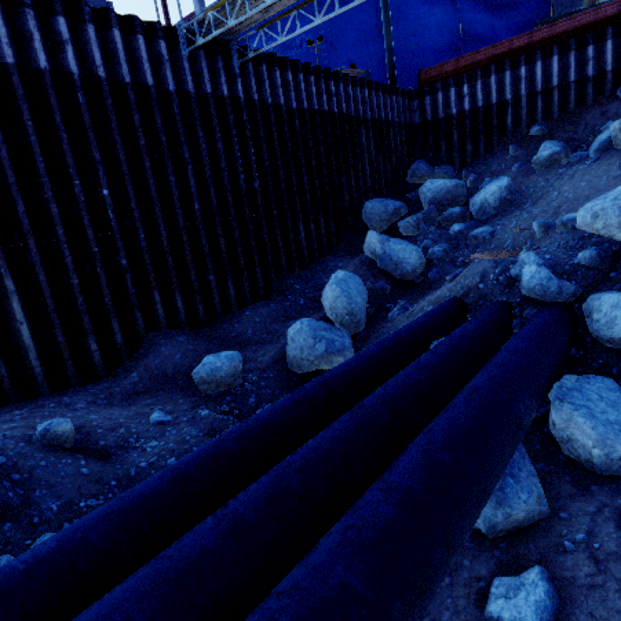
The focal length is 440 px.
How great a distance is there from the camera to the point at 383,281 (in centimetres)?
1084

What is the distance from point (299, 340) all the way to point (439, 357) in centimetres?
362

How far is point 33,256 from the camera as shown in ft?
24.8

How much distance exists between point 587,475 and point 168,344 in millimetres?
7283

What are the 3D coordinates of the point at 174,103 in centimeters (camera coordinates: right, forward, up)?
(-287, 965, 433)

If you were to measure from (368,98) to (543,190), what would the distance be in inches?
278

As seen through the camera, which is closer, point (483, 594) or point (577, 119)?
point (483, 594)

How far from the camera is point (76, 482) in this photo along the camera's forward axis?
5097 mm

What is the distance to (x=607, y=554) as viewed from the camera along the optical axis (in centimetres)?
336

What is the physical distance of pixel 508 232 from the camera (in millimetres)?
10941

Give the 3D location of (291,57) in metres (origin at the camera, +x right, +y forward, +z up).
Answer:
(-1.16, 28.28, 15.59)

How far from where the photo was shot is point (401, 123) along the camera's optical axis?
17.4 m

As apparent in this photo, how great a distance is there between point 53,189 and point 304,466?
7183 millimetres

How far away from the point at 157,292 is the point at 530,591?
27.0 ft

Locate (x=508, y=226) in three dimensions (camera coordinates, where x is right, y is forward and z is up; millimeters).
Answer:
(5056, 11231, 2103)

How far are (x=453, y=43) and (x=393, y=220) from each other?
44.8 feet

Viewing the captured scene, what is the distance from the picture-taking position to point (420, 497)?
2.65 meters

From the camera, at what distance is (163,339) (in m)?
8.95

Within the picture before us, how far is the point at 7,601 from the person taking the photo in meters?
2.38

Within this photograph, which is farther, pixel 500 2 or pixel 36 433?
pixel 500 2

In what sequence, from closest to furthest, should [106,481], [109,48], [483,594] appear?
[483,594], [106,481], [109,48]

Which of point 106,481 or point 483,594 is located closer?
point 483,594

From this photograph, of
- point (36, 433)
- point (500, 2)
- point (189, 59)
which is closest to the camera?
point (36, 433)
